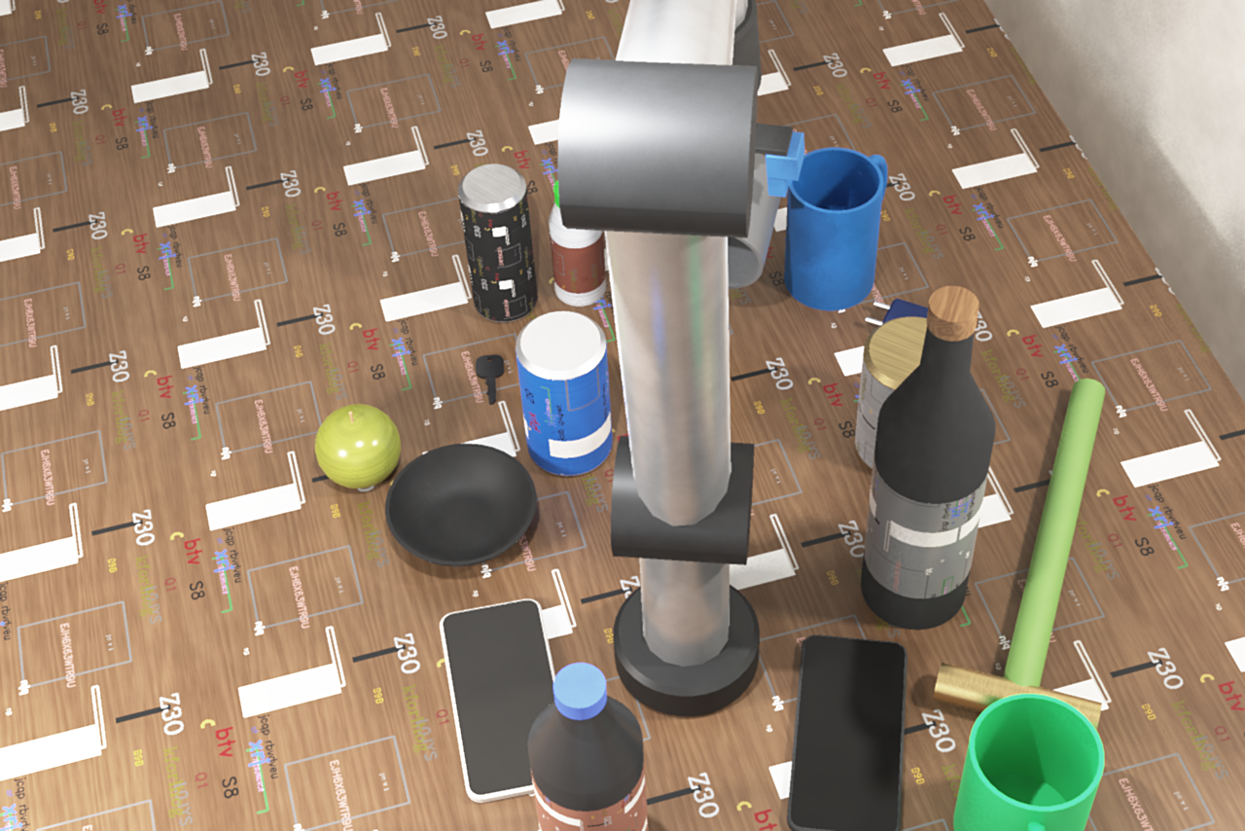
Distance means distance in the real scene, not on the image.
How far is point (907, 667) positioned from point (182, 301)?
0.679 metres

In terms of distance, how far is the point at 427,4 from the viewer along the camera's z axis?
1824 mm

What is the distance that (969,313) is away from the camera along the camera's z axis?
114.2cm

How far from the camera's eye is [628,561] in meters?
1.403

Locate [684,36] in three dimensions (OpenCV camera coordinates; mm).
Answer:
(30, -185, 927)

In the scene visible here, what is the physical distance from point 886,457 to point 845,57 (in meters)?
0.630

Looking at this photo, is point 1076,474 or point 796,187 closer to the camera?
point 1076,474

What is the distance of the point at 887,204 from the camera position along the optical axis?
5.345 feet

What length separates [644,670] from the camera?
1.302 m

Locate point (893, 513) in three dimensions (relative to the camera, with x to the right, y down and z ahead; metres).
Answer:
(0.180, 0.065, 1.266)

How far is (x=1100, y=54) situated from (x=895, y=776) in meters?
0.809

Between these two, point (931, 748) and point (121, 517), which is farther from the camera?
point (121, 517)

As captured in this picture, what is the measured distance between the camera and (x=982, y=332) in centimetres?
153.3

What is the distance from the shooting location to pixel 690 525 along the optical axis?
1.169 metres

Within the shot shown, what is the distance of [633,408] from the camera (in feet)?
3.478

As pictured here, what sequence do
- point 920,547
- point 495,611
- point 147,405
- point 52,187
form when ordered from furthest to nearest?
point 52,187
point 147,405
point 495,611
point 920,547

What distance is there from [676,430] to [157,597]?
519mm
